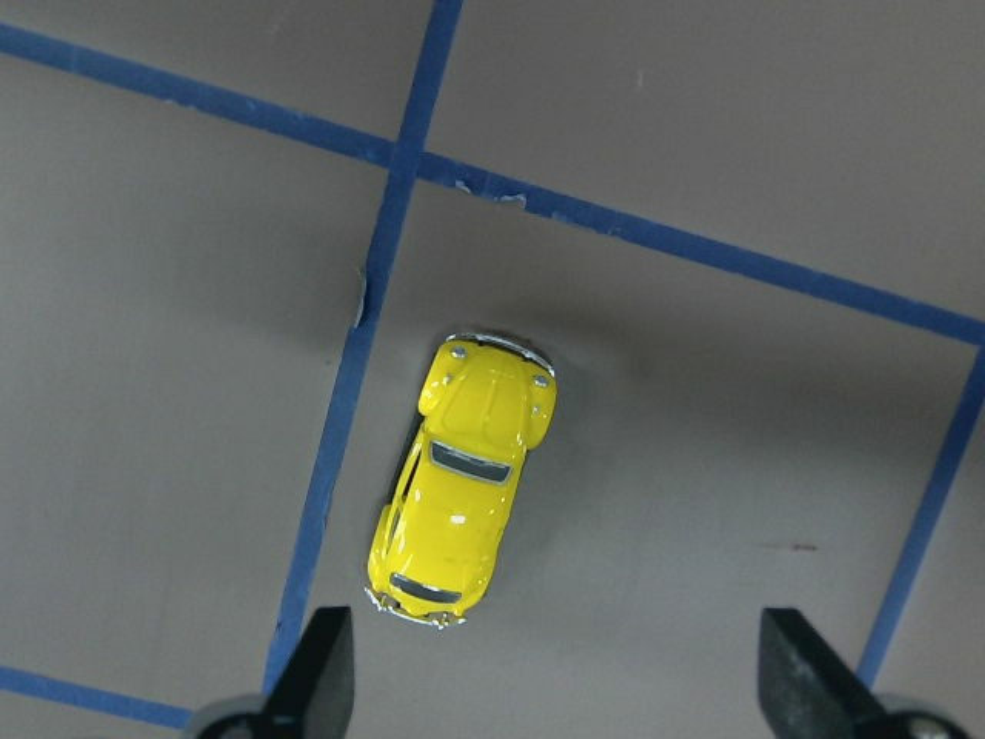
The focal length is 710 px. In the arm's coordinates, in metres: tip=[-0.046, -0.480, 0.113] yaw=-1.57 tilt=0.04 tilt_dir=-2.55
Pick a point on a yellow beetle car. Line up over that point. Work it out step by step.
Yellow beetle car: at (487, 399)
Going straight down, the gripper lands at: (523, 472)
Offset right in the picture ≈ -0.013 m
Offset up in the picture ≈ 0.035 m
Picture right, in the arm's axes = (cos(yaw), sin(yaw)) = (cos(-1.57), sin(-1.57)) = (0.001, -1.000)
Picture up, in the arm's axes = (-sin(yaw), cos(yaw)) = (1.000, 0.001)
Move = offset right × picture right + offset up × picture up = -0.013 × (0.001, -1.000) + 0.035 × (1.000, 0.001) = (0.035, 0.013) m
Target = tip + move = (-0.046, -0.480) + (0.035, 0.013) = (-0.011, -0.467) m
Length of the move = √(0.035² + 0.013²) = 0.037 m
Lined up before the move (within 0.02 m)? 0.037 ≥ 0.02, so no
